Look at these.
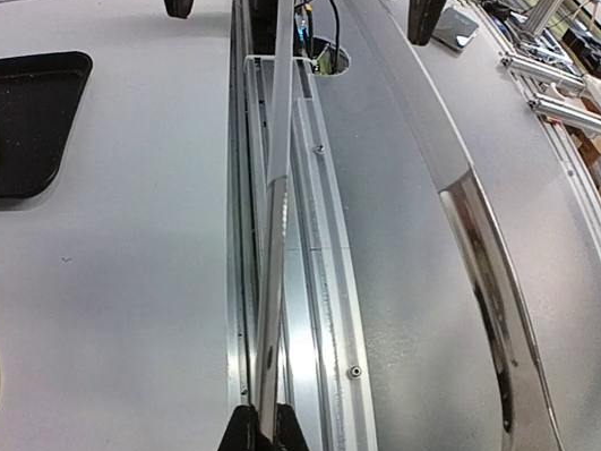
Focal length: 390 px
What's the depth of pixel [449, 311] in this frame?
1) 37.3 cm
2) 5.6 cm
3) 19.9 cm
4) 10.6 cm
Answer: 1) 37.3 cm
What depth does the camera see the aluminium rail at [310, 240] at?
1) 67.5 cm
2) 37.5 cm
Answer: 2) 37.5 cm
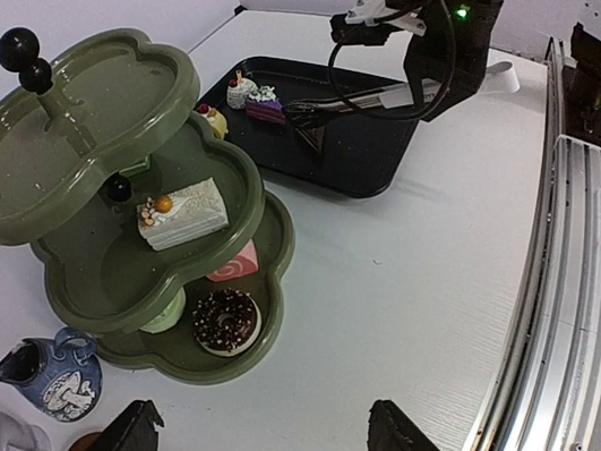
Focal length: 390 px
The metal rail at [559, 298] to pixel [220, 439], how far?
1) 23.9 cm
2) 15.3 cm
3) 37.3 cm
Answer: 3) 37.3 cm
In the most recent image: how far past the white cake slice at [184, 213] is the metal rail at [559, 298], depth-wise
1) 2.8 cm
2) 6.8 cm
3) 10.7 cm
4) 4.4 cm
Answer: 2) 6.8 cm
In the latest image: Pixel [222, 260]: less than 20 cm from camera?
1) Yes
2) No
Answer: 2) No
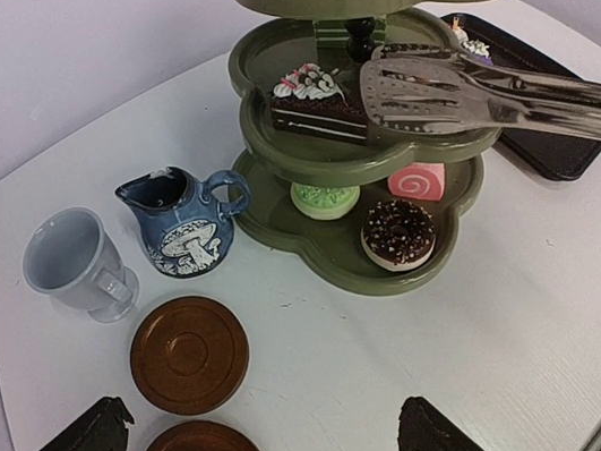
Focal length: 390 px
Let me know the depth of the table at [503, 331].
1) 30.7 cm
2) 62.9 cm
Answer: 1) 30.7 cm
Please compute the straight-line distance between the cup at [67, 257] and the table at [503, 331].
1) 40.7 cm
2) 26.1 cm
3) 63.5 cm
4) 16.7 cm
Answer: 1) 40.7 cm
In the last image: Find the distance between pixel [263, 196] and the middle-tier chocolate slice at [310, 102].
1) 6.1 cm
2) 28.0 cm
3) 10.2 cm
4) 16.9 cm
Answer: 4) 16.9 cm
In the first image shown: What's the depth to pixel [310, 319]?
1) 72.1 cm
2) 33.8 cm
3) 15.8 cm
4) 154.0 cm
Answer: 2) 33.8 cm
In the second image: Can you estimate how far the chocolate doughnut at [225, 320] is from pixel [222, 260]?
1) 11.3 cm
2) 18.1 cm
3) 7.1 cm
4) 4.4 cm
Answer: 1) 11.3 cm
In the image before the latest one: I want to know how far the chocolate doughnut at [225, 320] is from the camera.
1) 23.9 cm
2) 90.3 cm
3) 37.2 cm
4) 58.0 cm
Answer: 3) 37.2 cm
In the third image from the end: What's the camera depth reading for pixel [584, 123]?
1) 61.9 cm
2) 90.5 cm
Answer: 1) 61.9 cm
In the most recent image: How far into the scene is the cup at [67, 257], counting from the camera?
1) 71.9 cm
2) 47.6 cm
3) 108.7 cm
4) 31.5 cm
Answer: 4) 31.5 cm
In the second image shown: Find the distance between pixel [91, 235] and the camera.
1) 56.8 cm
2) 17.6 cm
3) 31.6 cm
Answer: 3) 31.6 cm
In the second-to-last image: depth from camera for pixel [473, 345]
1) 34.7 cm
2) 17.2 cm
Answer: 1) 34.7 cm
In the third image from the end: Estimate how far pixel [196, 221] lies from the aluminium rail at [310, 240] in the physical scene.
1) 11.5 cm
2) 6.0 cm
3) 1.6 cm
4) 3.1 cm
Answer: 1) 11.5 cm
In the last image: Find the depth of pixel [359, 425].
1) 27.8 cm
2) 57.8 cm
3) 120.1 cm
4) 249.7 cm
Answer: 1) 27.8 cm
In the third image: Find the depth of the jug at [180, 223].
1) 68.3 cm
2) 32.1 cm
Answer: 2) 32.1 cm
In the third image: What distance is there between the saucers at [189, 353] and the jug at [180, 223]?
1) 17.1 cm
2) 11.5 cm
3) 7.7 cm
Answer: 2) 11.5 cm
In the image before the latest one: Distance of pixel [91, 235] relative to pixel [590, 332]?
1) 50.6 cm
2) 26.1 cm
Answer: 1) 50.6 cm
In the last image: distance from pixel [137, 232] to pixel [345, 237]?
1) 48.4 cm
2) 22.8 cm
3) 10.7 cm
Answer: 2) 22.8 cm
